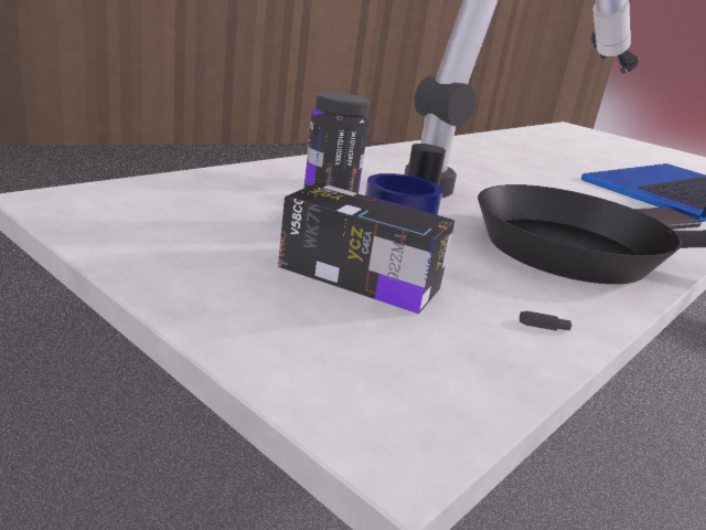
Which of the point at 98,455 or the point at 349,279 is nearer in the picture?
the point at 349,279

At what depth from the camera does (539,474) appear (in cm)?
148.1

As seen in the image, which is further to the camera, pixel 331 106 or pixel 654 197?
pixel 654 197

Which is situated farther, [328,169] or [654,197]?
[654,197]

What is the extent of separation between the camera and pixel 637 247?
780 mm

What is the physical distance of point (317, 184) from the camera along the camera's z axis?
2.033 feet

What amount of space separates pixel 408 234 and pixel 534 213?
376 millimetres

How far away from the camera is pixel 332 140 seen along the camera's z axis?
63.7 centimetres

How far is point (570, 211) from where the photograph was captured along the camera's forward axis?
848 millimetres

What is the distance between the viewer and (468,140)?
1.304 m

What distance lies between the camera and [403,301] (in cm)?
55.7

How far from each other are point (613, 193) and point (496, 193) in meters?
0.350

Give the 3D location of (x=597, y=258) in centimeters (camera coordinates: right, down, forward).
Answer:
(25.7, -0.6, 64.7)

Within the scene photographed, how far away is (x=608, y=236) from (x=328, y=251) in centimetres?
43.9

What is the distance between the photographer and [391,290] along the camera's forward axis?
559 mm

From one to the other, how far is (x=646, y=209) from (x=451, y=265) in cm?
46.6

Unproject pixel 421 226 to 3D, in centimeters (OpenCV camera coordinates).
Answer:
(6.2, -3.4, 54.8)

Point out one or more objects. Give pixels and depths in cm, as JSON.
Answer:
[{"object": "pan", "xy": [601, 234], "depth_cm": 82.5}, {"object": "plug", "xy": [544, 320], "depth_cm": 55.7}, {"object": "box", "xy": [365, 245], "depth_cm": 55.5}]
